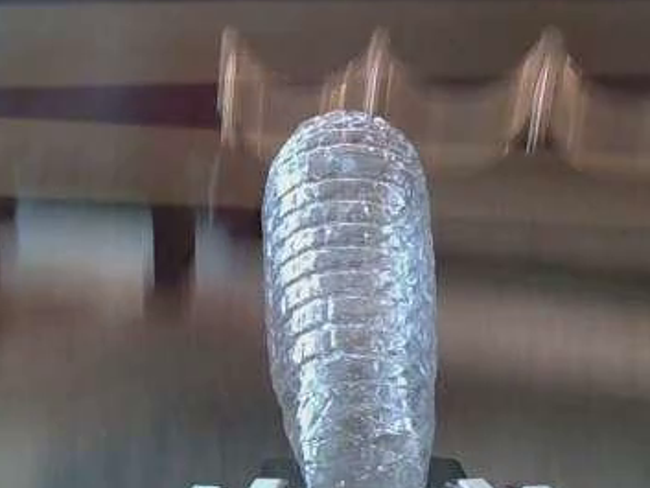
(1) Which is nearest the camera out of the point at (295, 72) and the point at (584, 4)?
[A] the point at (584, 4)
[B] the point at (295, 72)
Solution: [A]
(2) Looking at this photo, what's the depth of the point at (621, 122)?
[A] 1.772 metres
[B] 0.813 metres
[C] 0.373 metres
Solution: [C]
(3) At what distance from the camera does the point at (393, 87) appear?
[A] 0.840 metres
[B] 0.408 metres
[C] 0.096 metres
[D] 0.198 metres
Solution: [B]
(4) Compute the norm of the vector from the point at (584, 4) to the point at (588, 10).
Solution: 0.003 metres.
(5) I'd like the distance from the camera to the point at (588, 10).
[A] 0.769 metres
[B] 3.263 metres
[C] 0.373 metres
[D] 1.584 metres
Solution: [C]
